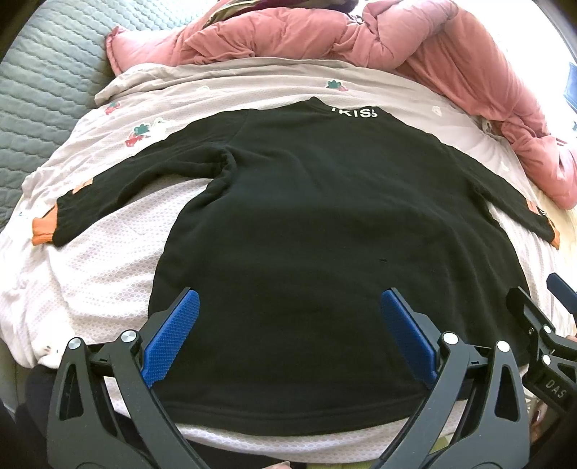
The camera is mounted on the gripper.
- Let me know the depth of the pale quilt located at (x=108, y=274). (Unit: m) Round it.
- 0.15 m
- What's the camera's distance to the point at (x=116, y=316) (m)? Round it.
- 0.13 m
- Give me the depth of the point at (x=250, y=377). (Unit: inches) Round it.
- 5 in
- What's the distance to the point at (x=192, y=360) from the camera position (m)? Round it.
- 0.13 m
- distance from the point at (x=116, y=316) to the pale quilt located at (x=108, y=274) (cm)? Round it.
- 4 cm
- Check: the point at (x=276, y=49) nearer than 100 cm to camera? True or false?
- true
